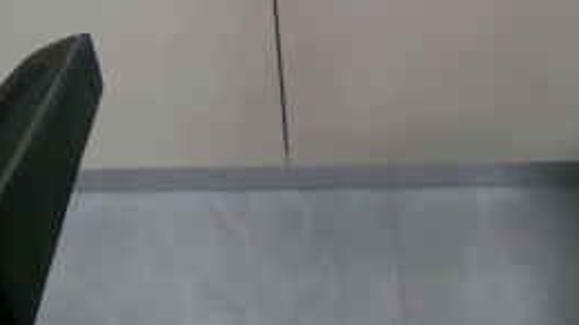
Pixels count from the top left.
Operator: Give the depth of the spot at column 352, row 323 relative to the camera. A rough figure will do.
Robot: ~778 millimeters
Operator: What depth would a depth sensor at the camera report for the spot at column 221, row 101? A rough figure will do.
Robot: ~700 millimeters
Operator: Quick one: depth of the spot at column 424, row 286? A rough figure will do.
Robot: ~799 millimeters
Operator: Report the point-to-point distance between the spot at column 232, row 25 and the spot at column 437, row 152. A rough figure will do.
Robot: ~267 millimeters
